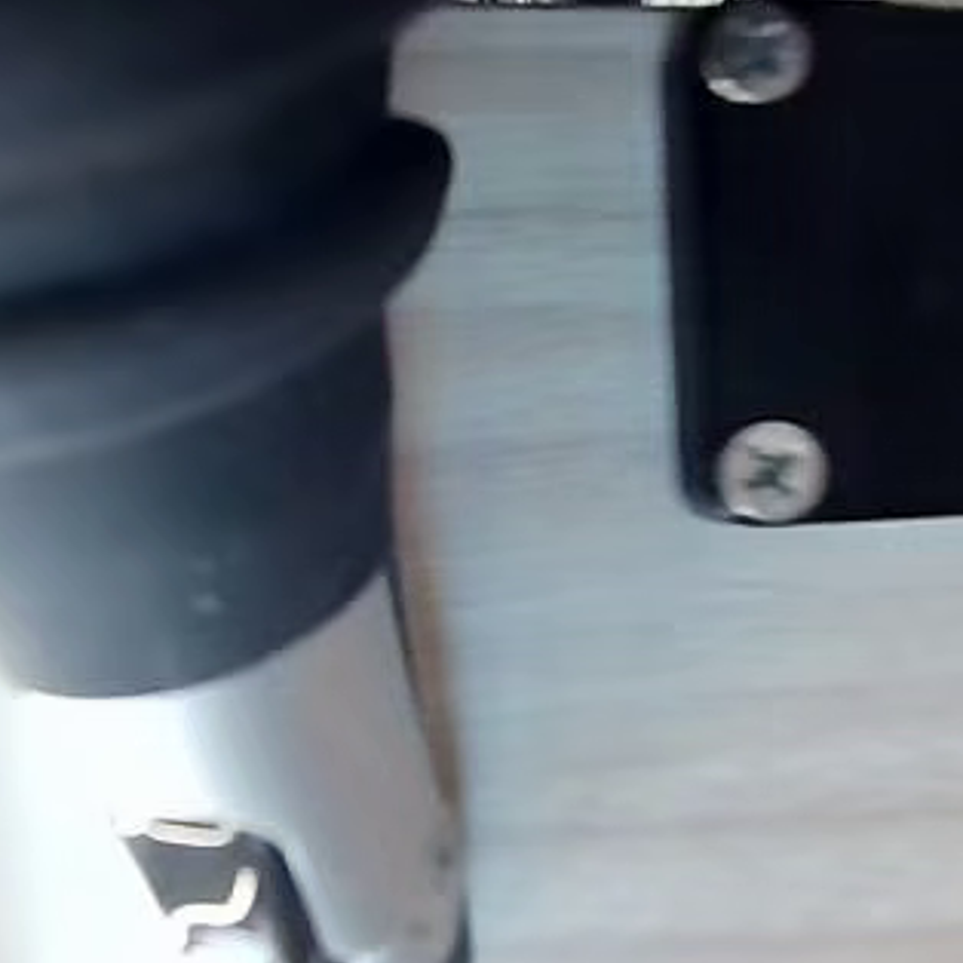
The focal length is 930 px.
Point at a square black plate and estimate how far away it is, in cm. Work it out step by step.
Position in the image: (909, 256)
Edges: (899, 1), (928, 516)
Size in the image = √((928 − 899)² + (516 − 1)²) = 516 px
Actual size ≈ 4.3 cm
Depth = focal length × actual size ÷ size in the image = 930 × 4.3 ÷ 516 = 7.8 cm
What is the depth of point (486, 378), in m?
0.076
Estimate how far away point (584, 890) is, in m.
0.080
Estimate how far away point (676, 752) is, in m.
0.081
